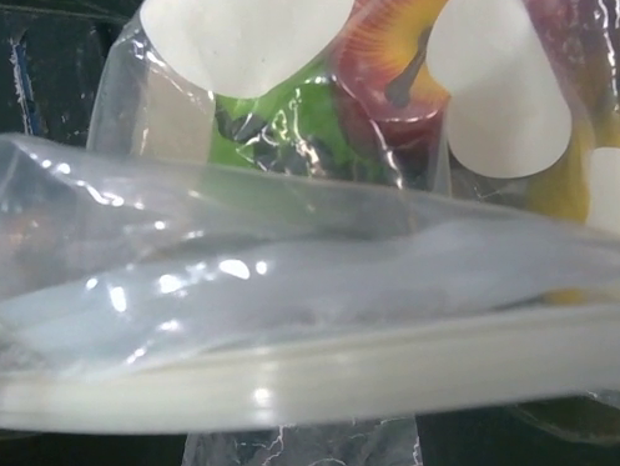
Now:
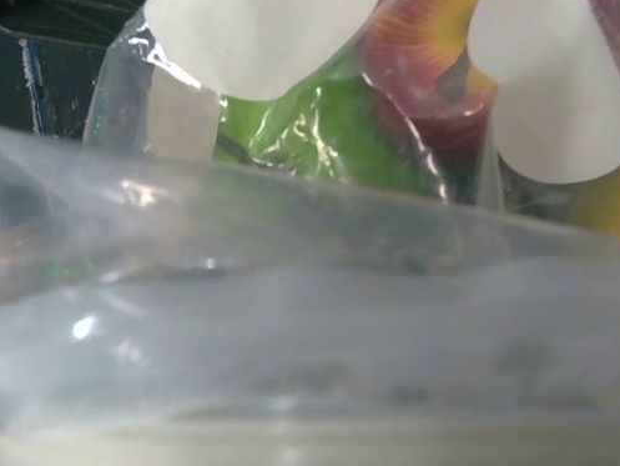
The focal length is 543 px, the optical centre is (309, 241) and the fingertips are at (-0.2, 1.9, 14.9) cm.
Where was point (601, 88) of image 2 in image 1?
[541, 95]
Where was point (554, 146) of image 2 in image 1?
[502, 145]
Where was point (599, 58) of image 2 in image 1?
[539, 69]
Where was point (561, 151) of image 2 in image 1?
[508, 150]
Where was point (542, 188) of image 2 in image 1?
[493, 183]
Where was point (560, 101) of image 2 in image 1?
[506, 107]
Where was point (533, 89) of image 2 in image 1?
[482, 98]
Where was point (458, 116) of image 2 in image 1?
[414, 120]
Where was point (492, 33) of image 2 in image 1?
[447, 47]
